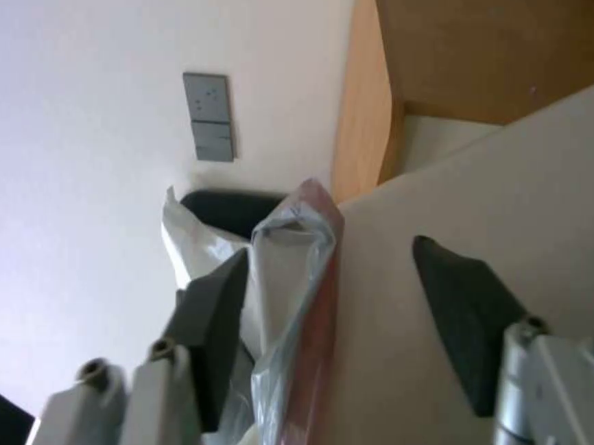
Along the camera's viewing axis, point <60, 129> is 76.7 cm out.
From the camera's viewpoint, the farther of point <32, 354> and point <216, 155> is point <32, 354>.
Point <177, 258> has a depth from the camera of 81.3 cm.
In this photo, of point <105, 267> and point <73, 324>, the more distant one is point <73, 324>.
